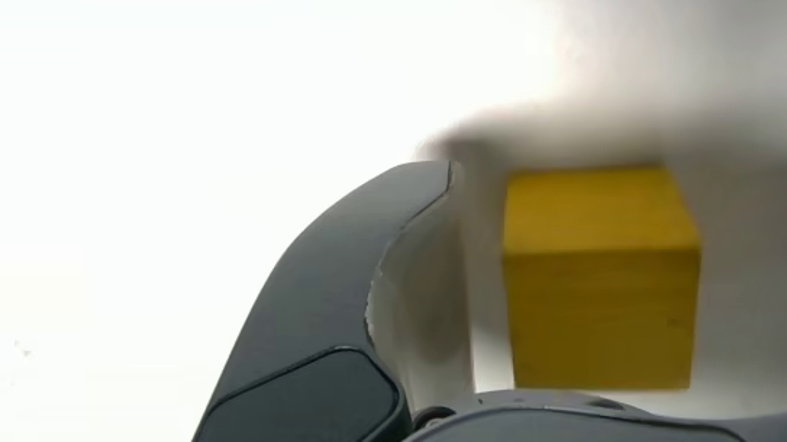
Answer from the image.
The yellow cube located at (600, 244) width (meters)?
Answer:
roughly 0.040 meters
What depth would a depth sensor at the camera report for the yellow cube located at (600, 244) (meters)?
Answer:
roughly 0.117 meters
